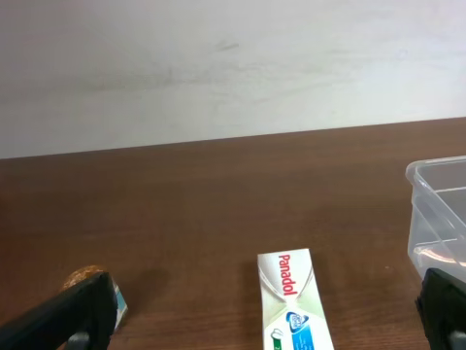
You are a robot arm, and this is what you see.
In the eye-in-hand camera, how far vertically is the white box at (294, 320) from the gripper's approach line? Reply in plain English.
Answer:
130 mm down in the tool frame.
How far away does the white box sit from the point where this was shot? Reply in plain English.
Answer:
I'd estimate 238 mm.
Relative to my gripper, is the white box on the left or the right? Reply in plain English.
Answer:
Should be right.
